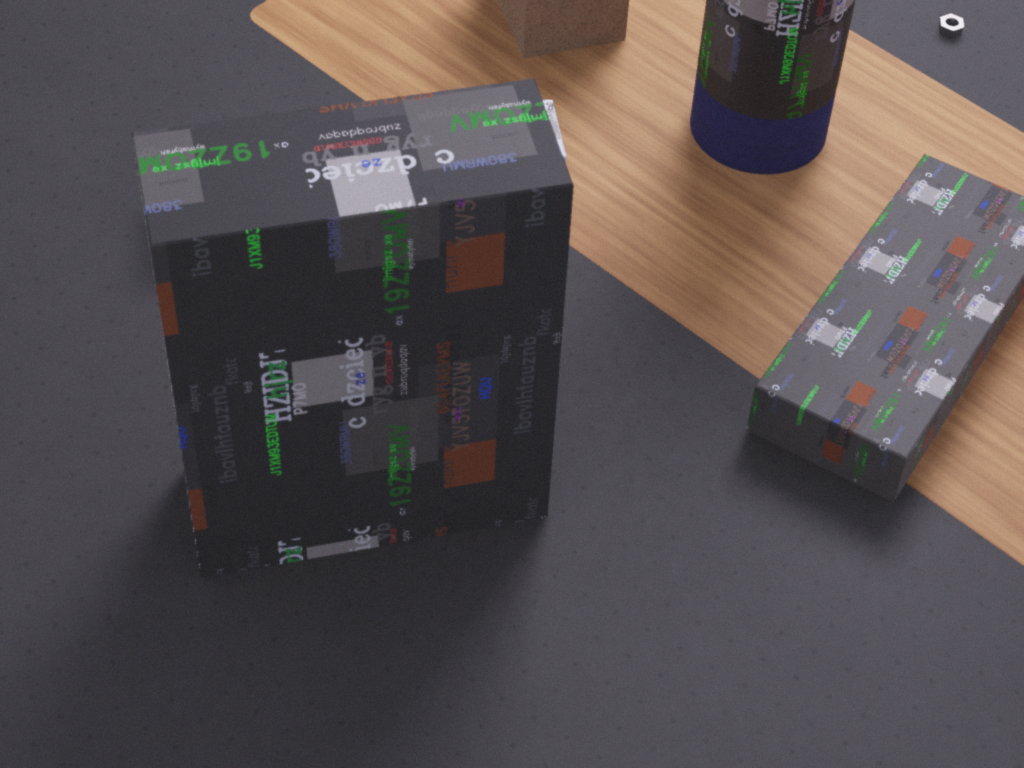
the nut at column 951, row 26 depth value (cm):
115.5
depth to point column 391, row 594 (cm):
88.8
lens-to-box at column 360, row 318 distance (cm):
78.2
